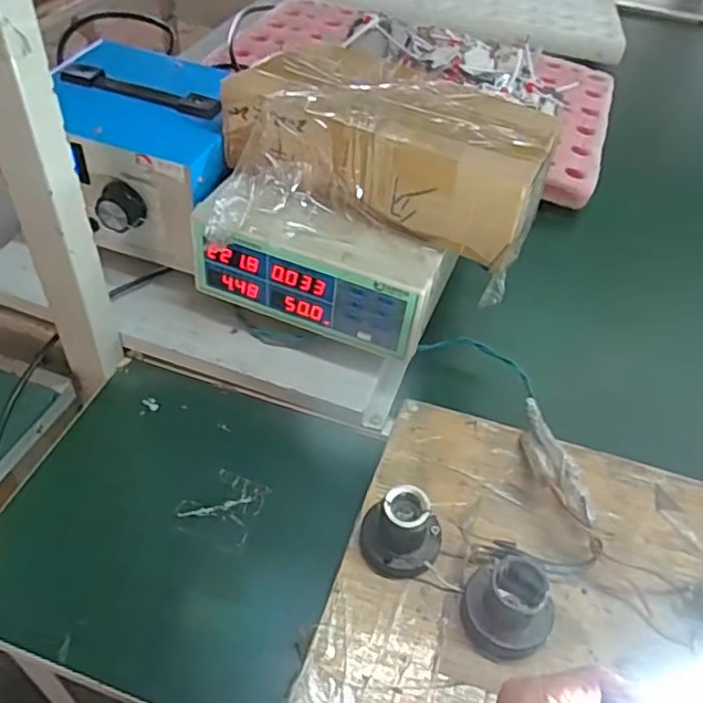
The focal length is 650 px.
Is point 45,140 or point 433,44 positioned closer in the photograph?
point 45,140

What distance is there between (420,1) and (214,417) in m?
0.933

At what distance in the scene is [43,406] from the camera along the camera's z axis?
56.0cm

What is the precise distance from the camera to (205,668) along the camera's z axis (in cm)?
41.9

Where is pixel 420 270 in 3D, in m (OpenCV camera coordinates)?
(0.056, -0.066, 0.523)

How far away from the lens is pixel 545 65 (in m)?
1.003

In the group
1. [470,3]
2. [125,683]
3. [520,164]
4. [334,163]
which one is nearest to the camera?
[125,683]

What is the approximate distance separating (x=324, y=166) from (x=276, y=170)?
0.133 ft

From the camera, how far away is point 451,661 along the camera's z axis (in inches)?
16.59

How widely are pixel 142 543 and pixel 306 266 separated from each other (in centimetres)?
24.7

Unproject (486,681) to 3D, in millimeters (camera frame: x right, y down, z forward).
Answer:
(86, 209, 410)

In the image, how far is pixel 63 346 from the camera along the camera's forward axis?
22.49 inches

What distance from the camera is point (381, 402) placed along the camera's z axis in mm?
579

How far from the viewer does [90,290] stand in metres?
0.522

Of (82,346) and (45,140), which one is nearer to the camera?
(45,140)

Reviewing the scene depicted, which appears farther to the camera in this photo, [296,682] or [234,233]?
[234,233]

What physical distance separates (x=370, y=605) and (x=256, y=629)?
0.258 feet

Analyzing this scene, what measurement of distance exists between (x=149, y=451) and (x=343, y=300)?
0.203 m

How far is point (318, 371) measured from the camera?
1.887 ft

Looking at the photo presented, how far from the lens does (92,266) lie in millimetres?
513

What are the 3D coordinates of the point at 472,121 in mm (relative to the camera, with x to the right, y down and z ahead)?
(102, -194, 545)

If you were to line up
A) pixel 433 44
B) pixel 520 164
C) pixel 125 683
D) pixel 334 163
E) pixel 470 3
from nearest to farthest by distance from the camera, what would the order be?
1. pixel 125 683
2. pixel 520 164
3. pixel 334 163
4. pixel 433 44
5. pixel 470 3

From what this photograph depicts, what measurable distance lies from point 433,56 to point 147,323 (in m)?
0.584
